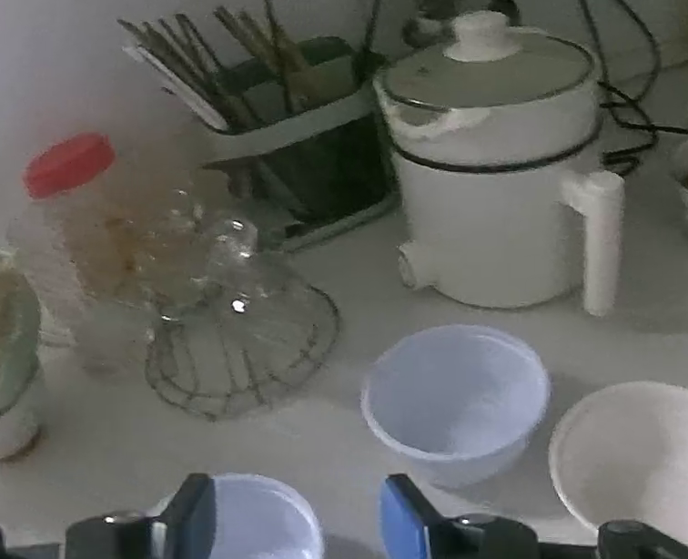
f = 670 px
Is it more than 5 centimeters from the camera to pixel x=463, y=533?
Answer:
Yep.
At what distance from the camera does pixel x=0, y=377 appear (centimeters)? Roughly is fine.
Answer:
Around 43 centimeters.
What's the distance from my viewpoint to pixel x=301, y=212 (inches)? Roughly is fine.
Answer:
Around 26 inches.
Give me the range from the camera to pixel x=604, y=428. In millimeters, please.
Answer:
Around 377 millimeters.
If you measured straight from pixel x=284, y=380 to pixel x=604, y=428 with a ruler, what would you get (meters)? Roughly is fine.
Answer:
Around 0.25 meters.
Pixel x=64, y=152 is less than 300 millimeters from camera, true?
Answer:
Nope.
